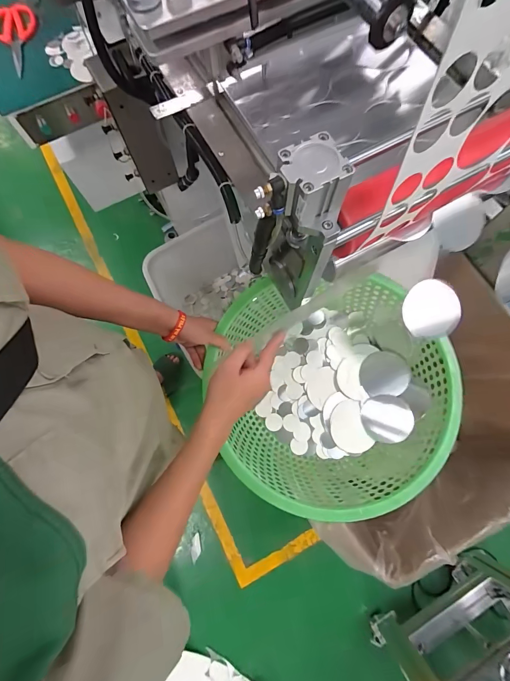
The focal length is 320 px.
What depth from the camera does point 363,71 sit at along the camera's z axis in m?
0.628

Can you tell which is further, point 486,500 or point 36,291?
point 486,500

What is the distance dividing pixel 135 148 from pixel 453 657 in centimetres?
183.9

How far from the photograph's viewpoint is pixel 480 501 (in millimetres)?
677

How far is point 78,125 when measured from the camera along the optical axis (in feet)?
2.754

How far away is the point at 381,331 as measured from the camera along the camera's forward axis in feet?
2.158

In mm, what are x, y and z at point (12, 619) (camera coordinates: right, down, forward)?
(-116, 134, 154)

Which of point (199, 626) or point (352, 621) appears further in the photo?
point (199, 626)

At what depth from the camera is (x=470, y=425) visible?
2.896ft

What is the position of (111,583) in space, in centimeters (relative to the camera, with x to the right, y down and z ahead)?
(-13.8, 23.4, 30.9)

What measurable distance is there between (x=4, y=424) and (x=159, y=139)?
792 mm

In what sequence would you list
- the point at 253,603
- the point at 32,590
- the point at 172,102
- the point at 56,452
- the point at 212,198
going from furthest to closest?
the point at 253,603, the point at 212,198, the point at 172,102, the point at 56,452, the point at 32,590

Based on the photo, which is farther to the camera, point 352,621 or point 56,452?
point 352,621

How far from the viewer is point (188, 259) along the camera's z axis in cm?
124.1

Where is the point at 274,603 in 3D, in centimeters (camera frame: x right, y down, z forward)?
(10.3, 137.7, 168.4)

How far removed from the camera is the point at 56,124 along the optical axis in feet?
2.714

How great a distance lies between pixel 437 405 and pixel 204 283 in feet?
3.466

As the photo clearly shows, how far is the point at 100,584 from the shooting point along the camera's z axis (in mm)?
305

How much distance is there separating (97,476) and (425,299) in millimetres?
517

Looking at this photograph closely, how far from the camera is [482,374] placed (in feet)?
2.770

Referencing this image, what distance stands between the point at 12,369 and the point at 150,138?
0.747 metres

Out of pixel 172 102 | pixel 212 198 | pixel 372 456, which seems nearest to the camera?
pixel 172 102

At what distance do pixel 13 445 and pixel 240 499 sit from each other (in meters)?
1.282
